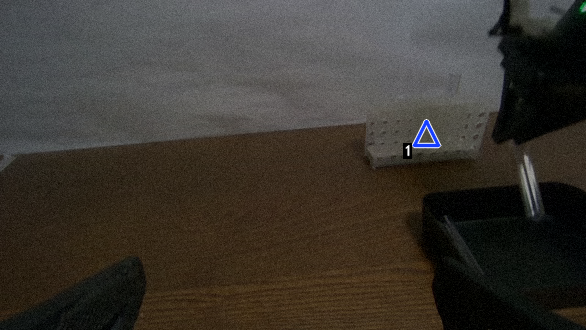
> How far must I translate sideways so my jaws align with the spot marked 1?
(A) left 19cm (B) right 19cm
B
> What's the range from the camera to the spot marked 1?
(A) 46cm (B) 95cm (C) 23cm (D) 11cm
A
